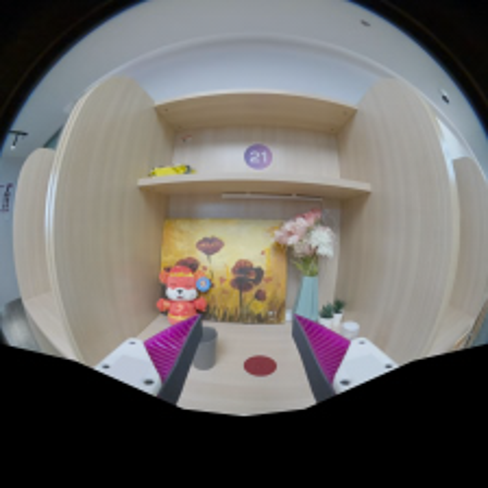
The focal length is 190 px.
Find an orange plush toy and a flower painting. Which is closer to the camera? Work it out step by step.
Orange plush toy: at (184, 286), depth ≈ 61.5 cm
Flower painting: at (247, 269), depth ≈ 70.5 cm
Compare the depths: 61.5 < 70.5
Closer to the camera: orange plush toy
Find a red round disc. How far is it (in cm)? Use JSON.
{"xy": [255, 364], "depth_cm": 44.2}
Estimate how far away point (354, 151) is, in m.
0.559
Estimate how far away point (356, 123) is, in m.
0.491
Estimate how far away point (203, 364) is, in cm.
40.2
